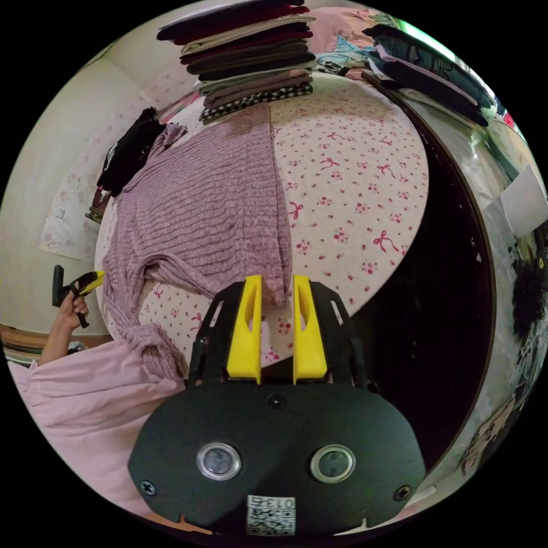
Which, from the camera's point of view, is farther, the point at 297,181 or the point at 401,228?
the point at 297,181

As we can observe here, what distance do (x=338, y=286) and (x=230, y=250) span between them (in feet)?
0.455

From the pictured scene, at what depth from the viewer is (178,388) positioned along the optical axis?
200 mm

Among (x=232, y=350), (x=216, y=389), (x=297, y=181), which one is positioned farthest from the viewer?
(x=297, y=181)

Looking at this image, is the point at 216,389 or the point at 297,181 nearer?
the point at 216,389

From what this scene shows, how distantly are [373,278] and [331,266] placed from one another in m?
0.052

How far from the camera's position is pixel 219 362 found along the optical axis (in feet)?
0.204

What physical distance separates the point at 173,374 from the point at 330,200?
0.356 m

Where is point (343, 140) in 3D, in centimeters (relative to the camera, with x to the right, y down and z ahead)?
(12.1, -24.5, 20.7)

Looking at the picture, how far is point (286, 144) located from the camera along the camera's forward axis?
235 mm

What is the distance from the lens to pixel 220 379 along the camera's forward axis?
55 millimetres

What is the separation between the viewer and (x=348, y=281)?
17.4 cm

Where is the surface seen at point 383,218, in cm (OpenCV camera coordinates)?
(14.1, -7.7, 17.3)

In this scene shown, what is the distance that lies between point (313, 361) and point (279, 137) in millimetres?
360

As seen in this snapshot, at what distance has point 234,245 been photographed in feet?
0.642

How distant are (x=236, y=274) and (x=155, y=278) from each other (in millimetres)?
190

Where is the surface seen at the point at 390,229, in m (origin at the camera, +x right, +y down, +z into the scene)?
(0.148, -0.063, 0.168)

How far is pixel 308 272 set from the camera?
0.189 meters

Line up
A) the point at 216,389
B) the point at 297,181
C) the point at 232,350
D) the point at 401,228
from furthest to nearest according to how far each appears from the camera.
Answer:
1. the point at 297,181
2. the point at 401,228
3. the point at 232,350
4. the point at 216,389

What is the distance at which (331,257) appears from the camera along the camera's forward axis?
0.604 feet

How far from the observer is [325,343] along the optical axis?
0.070m

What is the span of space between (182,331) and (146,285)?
143 millimetres

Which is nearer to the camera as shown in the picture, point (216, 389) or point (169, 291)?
point (216, 389)
